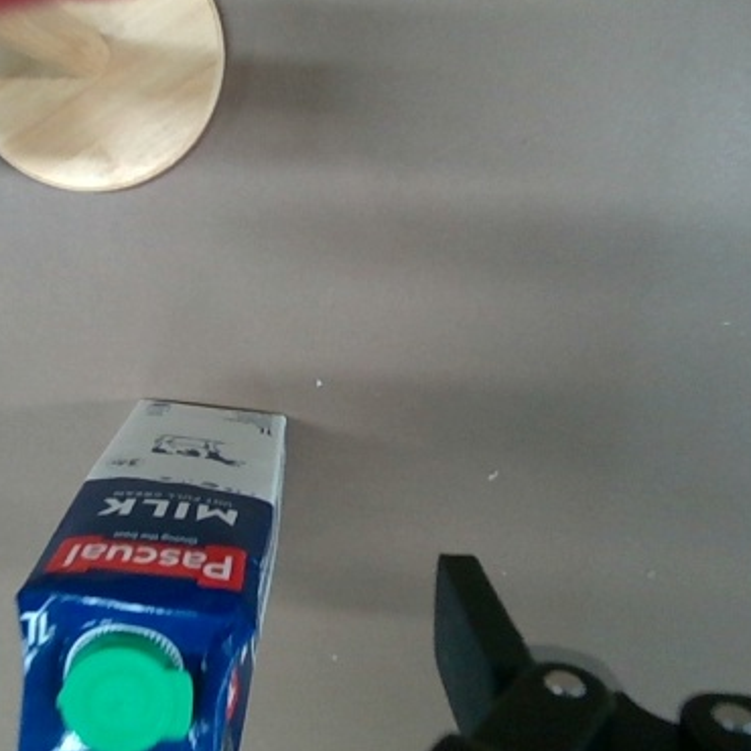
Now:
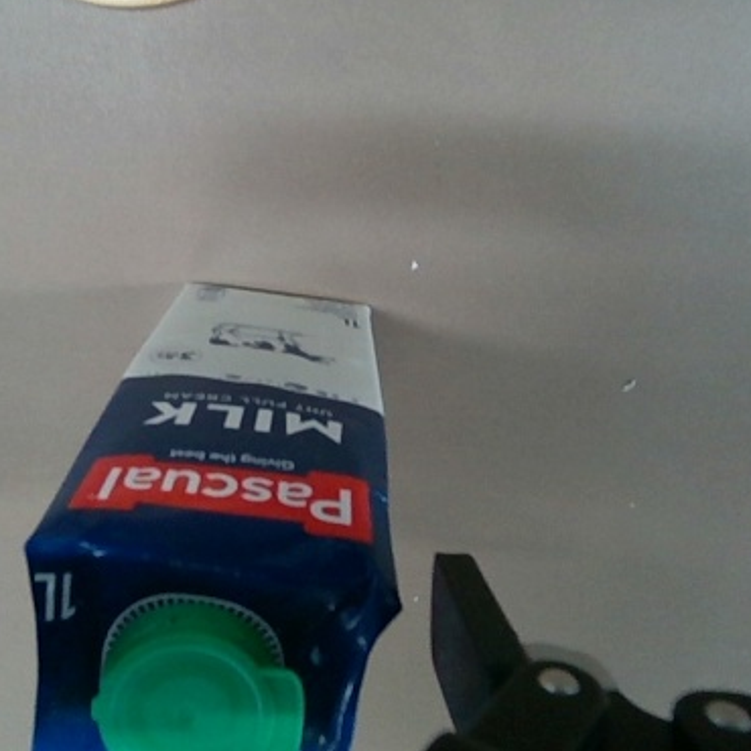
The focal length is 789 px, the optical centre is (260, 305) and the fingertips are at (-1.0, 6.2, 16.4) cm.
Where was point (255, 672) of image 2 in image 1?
[162, 675]
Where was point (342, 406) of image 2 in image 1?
[241, 499]
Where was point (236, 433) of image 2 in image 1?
[161, 519]
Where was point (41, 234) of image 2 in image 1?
[24, 362]
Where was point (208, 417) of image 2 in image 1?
[142, 508]
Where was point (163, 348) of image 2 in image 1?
[116, 456]
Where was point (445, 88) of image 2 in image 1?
[336, 248]
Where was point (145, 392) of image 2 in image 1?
[100, 491]
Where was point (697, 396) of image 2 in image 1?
[546, 483]
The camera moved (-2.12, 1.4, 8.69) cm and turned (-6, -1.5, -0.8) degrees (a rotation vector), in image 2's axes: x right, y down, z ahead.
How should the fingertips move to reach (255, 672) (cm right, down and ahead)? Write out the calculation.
Same point in image 1: (162, 675)
Lens distortion: small
With the camera's turn undone = (162, 675) rotated by (6, 1.5, 0.8) degrees = (182, 577)
Disparity in y = 577 - 672 = -95 px
Pixels from centre = 577 - 305 = 272 px
Depth = (focal length * move down - pixels from centre * move ahead) / disparity = (789 * 1.4 - 272 * 8.69) / (-95) = (1104.6 - 2363.68) / (-95) = -1259.08 / (-95) = 13.3 cm
Right of the camera = (x - centre x) * depth / focal length = (255 - 260) * 13.3 / 789 = -0.1 cm
Down from the camera = (y - centre y) * depth / focal length = (672 - 305) * 13.3 / 789 = 6.2 cm
From the fingertips = (right, down, depth) - fingertips = (-0.1, 6.2, 13.3) - (-1.0, 6.2, 16.4) = (0.9, 0.0, -3.1) cm
Between the fingers? maybe
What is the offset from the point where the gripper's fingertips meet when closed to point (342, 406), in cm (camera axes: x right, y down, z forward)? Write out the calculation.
Same point in image 1: (241, 499)
Lens distortion: small
With the camera's turn undone = (241, 499) rotated by (6, 1.5, 0.8) degrees = (260, 413)
Disparity in x = 260 - 342 = -82 px
Pixels from centre = 260 - 260 = 0 px
Depth = (focal length * move right - pixels from centre * move ahead) / disparity = (789 * (-2.12) - 0 * 8.69) / (-82) = (-1672.68 - 0) / (-82) = -1672.68 / (-82) = 20.4 cm
Right of the camera = (x - centre x) * depth / focal length = (342 - 260) * 20.4 / 789 = 2.1 cm
Down from the camera = (y - centre y) * depth / focal length = (406 - 305) * 20.4 / 789 = 2.6 cm
From the fingertips = (right, down, depth) - fingertips = (2.1, 2.6, 20.4) - (-1.0, 6.2, 16.4) = (3.1, -3.6, 4.0) cm
Between the fingers? no
